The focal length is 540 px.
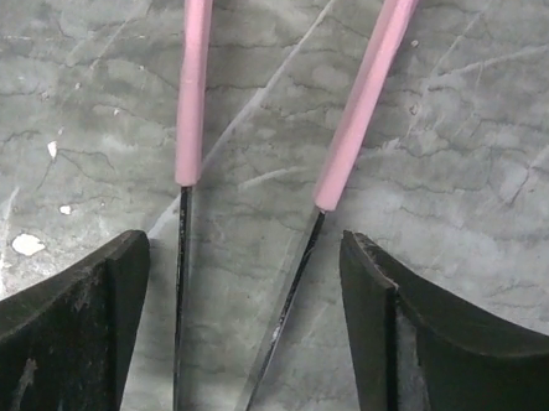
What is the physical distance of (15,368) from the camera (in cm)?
7.0

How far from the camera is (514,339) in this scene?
0.073 meters

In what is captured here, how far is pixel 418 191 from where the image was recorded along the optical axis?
0.156 meters

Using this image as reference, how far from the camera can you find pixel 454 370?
0.192ft

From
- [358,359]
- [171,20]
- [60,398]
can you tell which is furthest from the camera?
[171,20]

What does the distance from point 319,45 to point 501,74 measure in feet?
0.172

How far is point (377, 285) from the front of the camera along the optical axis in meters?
0.100

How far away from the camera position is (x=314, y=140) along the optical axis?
0.152 metres

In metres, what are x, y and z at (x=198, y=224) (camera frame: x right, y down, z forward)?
(-0.022, 0.005, 0.155)

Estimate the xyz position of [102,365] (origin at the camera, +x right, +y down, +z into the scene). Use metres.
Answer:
(-0.034, 0.031, 0.105)

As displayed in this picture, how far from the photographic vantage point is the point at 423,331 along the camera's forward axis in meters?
0.077

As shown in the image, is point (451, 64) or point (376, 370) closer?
point (376, 370)

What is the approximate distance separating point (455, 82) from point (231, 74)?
0.208ft

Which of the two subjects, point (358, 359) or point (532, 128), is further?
point (532, 128)

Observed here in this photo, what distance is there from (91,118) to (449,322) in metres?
0.111

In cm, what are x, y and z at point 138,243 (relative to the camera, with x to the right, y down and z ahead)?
(-3.4, 0.9, 13.4)

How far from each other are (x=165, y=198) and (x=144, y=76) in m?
0.035

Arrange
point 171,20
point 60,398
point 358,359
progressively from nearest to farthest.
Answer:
point 60,398
point 358,359
point 171,20

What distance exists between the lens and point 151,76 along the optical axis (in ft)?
0.484

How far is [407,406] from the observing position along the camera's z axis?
0.078 meters

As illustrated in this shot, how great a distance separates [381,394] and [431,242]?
2.88 inches

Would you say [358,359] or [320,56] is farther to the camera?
[320,56]

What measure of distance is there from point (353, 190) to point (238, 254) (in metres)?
0.038
